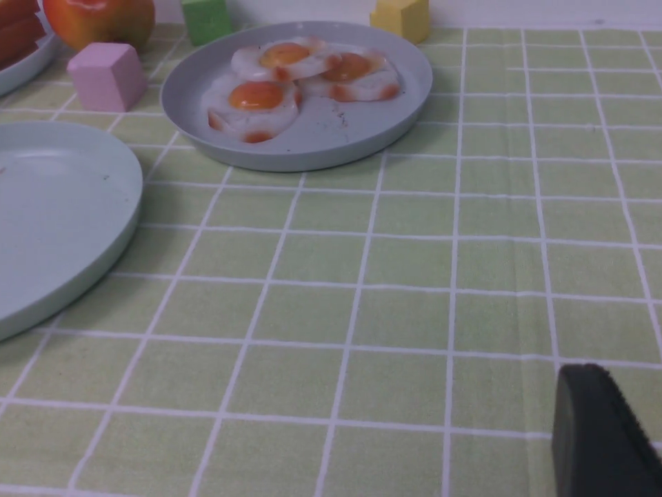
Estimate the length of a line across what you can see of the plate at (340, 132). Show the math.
Real size: about 18.2 cm
Opposite edges: (164, 110), (432, 82)
Apparent size = sqrt((432 - 164)^2 + (110 - 82)^2) = 269 px
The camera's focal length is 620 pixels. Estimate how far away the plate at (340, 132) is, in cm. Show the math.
Distance = focal length * real size / apparent size = 620 * 18.2 / 269 = 41.9 cm
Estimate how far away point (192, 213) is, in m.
0.364
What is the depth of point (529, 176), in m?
0.378
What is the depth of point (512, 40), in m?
0.511
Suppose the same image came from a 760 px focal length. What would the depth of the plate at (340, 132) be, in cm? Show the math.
Distance = focal length * real size / apparent size = 760 * 18.2 / 269 = 51.4 cm
